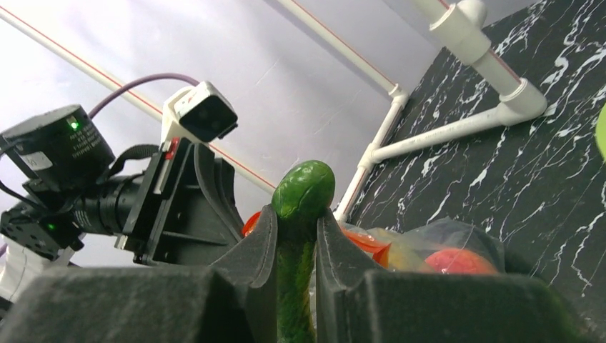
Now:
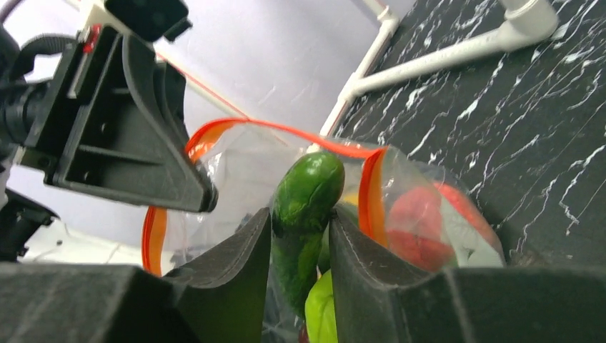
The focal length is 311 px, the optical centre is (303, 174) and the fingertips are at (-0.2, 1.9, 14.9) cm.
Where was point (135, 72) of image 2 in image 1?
[202, 172]
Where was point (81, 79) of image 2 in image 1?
[164, 180]
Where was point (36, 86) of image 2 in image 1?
[125, 182]
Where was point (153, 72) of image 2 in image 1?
[213, 168]
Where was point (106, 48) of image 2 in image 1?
[182, 155]
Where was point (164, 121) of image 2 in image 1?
[224, 209]
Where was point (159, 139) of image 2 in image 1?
[223, 225]
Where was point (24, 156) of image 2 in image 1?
[126, 242]
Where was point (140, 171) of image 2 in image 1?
[208, 250]
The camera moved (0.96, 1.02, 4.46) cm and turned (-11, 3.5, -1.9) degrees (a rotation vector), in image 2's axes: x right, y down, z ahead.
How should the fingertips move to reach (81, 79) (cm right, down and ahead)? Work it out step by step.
Same point in image 1: (164, 180)
Lens distortion: small
Corrected for the turn = (164, 180) rotated by (11, -3.5, 1.9) degrees = (139, 114)
Parallax in x = 139 - 81 = 58 px
Pixels from centre = 139 - 303 = -164 px
Depth = (focal length * move right - pixels from centre * move ahead) / parallax = (311 * 0.96 - (-164) * 4.46) / 58 = (298.56 - (-731.44)) / 58 = 1030 / 58 = 17.8 cm
Right of the camera: about -12.9 cm
Down from the camera: about -5.5 cm
From the fingertips = (right, down, depth) - fingertips = (-12.9, -5.5, 17.8) - (-0.2, 1.9, 14.9) = (-12.7, -7.4, 2.9) cm
If I closed now, would that point be between the fingertips? no
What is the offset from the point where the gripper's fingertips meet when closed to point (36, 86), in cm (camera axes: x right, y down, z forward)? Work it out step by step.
Same point in image 1: (125, 182)
Lens distortion: small
Corrected for the turn = (125, 182) rotated by (11, -3.5, 1.9) degrees = (97, 114)
Parallax in x = 97 - 36 = 61 px
Pixels from centre = 97 - 303 = -206 px
Depth = (focal length * move right - pixels from centre * move ahead) / parallax = (311 * 0.96 - (-206) * 4.46) / 61 = (298.56 - (-918.76)) / 61 = 1217.32 / 61 = 20.0 cm
Right of the camera: about -17.5 cm
Down from the camera: about -5.8 cm
From the fingertips = (right, down, depth) - fingertips = (-17.5, -5.8, 20.0) - (-0.2, 1.9, 14.9) = (-17.3, -7.7, 5.1) cm
If I closed now, would that point be between the fingertips? no
